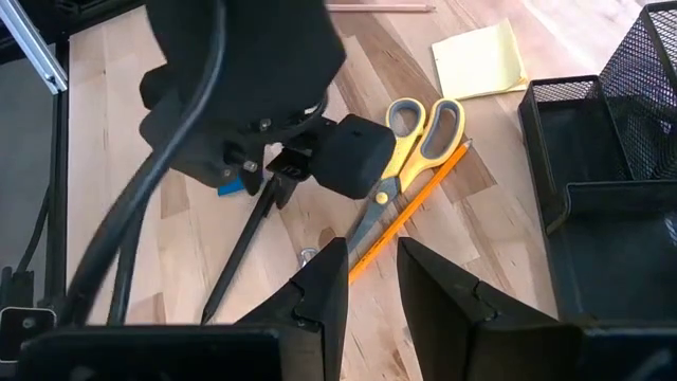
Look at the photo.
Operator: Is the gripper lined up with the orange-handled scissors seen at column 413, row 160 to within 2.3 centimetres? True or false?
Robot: false
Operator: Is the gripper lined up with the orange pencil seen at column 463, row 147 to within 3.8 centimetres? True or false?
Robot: false
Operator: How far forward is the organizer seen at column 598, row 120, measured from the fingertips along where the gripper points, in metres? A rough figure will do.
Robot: 0.19 metres forward.
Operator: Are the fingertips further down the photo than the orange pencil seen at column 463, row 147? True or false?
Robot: True.
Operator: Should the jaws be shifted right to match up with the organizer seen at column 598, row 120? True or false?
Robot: true
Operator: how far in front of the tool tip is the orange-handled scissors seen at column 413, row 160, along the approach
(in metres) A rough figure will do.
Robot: 0.19 metres forward.
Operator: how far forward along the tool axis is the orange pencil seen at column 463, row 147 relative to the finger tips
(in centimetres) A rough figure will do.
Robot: It's 20 centimetres.
